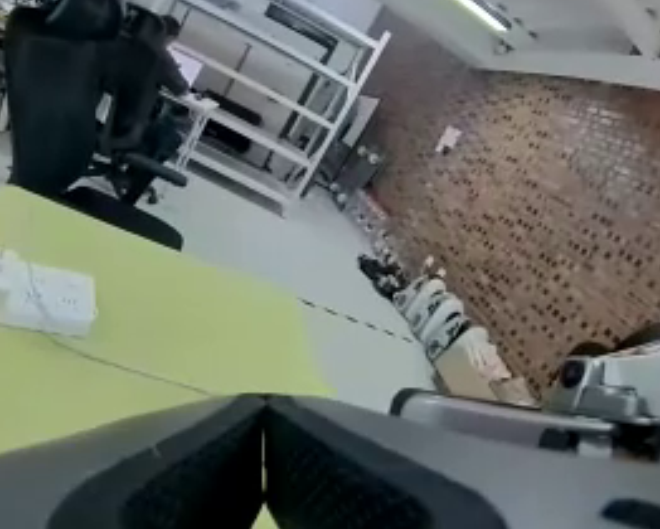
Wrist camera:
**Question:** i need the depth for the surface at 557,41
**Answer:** ~119.7 inches.

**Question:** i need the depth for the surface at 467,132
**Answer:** ~152.0 inches.

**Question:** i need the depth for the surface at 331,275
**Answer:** ~121.8 inches.

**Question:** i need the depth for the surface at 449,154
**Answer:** ~157.0 inches.

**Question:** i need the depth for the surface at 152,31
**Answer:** ~60.8 inches.

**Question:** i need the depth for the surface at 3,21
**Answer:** ~60.7 inches.

